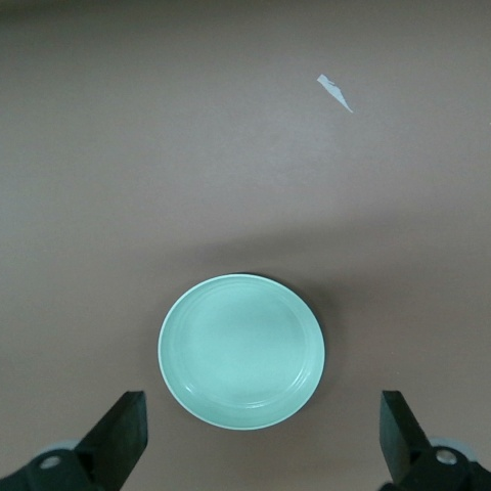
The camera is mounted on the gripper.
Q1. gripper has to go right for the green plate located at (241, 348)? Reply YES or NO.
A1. NO

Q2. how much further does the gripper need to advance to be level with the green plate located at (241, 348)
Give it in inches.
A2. 12.6 inches

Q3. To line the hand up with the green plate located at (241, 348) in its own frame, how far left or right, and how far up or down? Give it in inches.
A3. 1.9 inches left / 3.5 inches down

